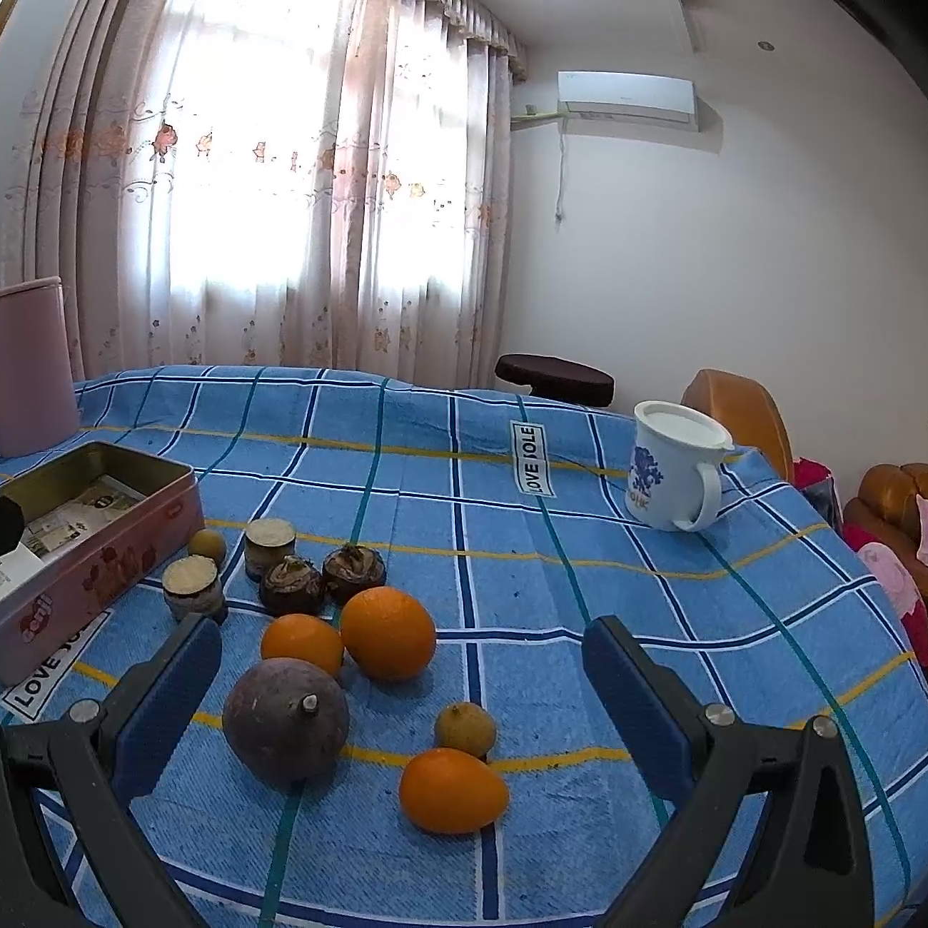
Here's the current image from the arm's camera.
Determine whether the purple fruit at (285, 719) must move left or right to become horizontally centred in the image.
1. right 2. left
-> 1
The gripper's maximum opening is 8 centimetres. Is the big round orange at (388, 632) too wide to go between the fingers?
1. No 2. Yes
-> 1
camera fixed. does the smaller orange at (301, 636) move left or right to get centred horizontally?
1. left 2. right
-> 2
